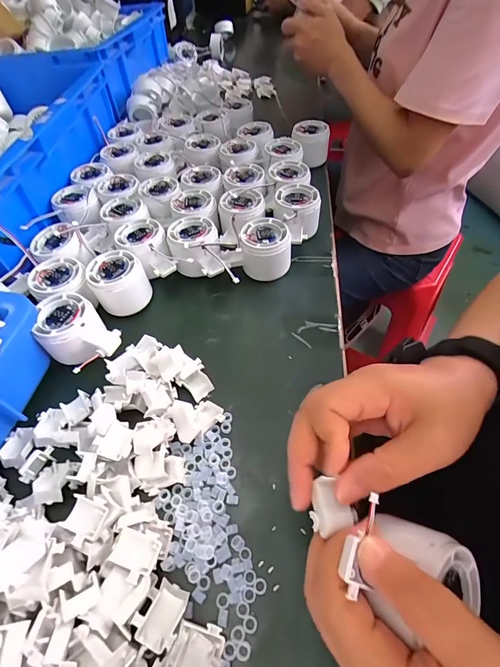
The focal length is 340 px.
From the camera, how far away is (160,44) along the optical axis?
0.798 metres

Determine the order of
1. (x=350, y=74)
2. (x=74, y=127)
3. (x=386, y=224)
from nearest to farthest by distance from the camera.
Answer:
1. (x=74, y=127)
2. (x=350, y=74)
3. (x=386, y=224)

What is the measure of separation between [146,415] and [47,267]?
0.675ft

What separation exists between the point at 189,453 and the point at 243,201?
12.04 inches

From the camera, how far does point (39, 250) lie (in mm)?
386

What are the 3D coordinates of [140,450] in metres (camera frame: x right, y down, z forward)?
(-0.090, 0.095, 0.276)

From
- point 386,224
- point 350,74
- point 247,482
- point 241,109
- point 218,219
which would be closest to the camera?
point 247,482

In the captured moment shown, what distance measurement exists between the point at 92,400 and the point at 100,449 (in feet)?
0.164

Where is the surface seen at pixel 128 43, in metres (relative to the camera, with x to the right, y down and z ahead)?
(-0.230, -0.548, 0.637)

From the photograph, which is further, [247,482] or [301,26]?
[301,26]

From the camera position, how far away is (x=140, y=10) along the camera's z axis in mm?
749

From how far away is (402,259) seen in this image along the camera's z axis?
2.374ft

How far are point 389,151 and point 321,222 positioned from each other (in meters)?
0.243

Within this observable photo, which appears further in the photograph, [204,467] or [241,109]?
[241,109]

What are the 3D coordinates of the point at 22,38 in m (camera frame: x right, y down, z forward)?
(-0.466, -0.604, 0.690)

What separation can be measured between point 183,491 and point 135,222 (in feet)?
1.004

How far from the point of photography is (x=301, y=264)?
419mm

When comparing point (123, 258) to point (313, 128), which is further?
point (313, 128)

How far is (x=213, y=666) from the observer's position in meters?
0.200

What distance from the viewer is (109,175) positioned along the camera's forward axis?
483 millimetres

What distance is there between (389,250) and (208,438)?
610mm

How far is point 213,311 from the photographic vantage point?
0.390 m

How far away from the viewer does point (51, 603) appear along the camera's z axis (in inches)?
7.89
